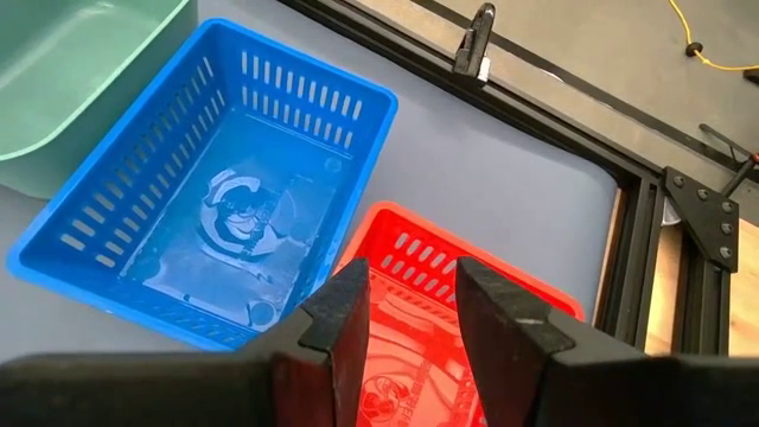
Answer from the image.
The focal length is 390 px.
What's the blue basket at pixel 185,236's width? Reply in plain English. Best guess: 11.1 cm.
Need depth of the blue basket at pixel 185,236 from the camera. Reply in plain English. Roughly 21.1 cm from the viewpoint.
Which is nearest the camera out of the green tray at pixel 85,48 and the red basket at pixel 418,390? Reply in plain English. The closer one is the red basket.
